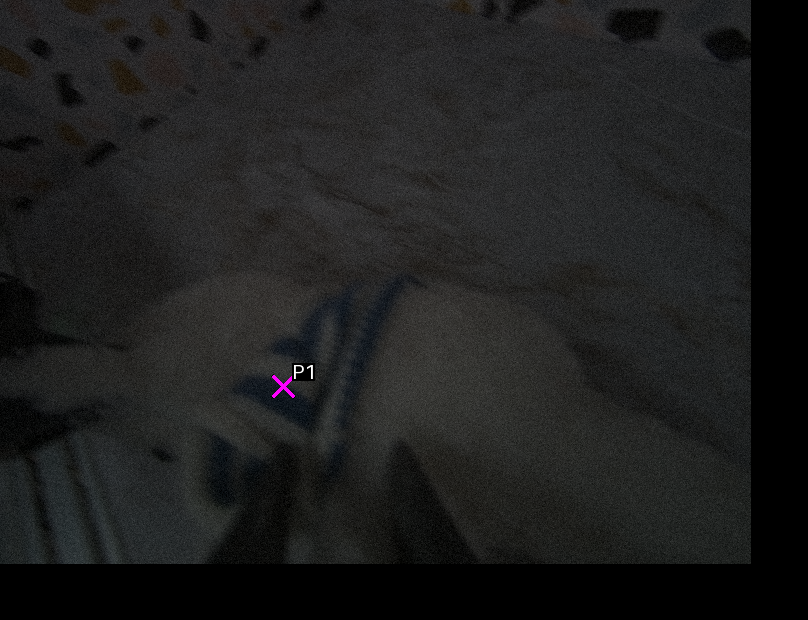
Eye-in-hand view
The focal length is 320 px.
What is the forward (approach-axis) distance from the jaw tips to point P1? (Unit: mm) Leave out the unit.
8
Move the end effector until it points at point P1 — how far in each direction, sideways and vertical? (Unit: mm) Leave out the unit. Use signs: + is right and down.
-16, -19
